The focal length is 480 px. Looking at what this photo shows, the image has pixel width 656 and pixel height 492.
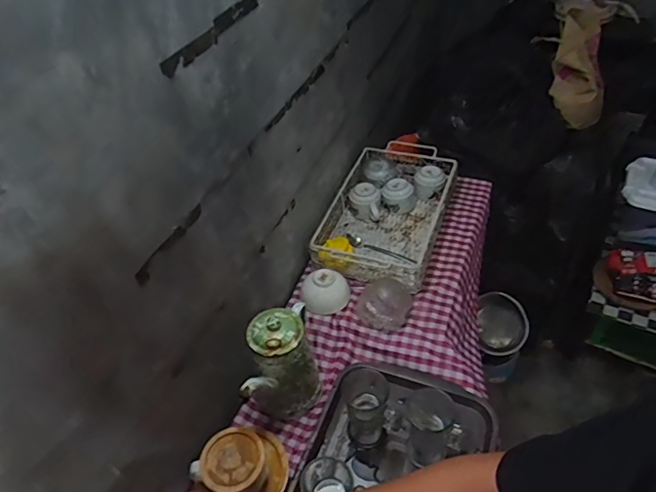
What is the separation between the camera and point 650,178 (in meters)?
1.560

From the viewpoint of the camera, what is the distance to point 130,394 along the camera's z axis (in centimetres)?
63.1

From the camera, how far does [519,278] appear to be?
1.579 metres

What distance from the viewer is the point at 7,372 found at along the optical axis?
460 millimetres

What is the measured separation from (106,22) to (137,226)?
22.5cm

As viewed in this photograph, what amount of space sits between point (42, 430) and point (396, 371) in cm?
62.7

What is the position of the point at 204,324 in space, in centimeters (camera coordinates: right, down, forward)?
(-19.5, 12.4, 75.9)

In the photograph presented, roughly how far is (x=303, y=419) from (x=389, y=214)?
572 millimetres

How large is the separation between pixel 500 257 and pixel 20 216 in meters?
1.383

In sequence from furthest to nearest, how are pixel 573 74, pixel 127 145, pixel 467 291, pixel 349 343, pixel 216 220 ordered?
pixel 573 74 → pixel 467 291 → pixel 349 343 → pixel 216 220 → pixel 127 145

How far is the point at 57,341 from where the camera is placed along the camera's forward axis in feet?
1.682

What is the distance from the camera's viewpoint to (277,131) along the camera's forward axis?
0.895 m

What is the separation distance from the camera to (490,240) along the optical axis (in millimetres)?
1506

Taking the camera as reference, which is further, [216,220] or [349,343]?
[349,343]

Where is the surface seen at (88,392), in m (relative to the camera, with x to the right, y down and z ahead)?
(-0.283, 0.174, 0.567)

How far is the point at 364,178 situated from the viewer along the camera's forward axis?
1.295m

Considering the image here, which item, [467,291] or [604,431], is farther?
[604,431]

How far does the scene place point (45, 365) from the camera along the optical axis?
500 millimetres

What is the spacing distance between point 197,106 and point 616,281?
4.497ft

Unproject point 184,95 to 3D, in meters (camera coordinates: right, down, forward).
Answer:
(-0.185, -0.195, 0.619)

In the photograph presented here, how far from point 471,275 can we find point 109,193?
0.861 meters

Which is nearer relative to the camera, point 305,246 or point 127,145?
point 127,145

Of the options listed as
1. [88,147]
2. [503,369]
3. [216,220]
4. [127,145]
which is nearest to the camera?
[88,147]
